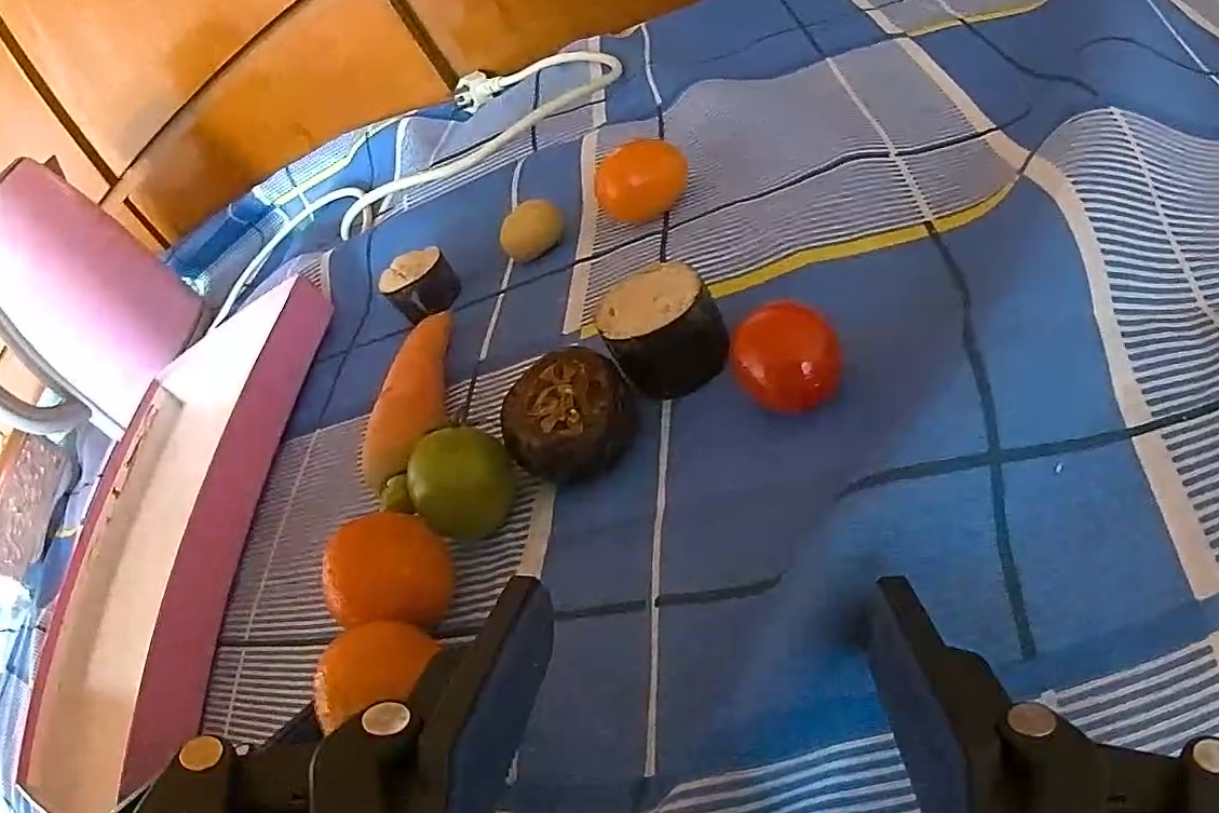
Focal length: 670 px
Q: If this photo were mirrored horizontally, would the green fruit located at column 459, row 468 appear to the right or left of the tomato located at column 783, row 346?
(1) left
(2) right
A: (2) right
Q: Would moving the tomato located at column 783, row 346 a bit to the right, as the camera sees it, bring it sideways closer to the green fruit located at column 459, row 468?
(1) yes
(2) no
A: (2) no
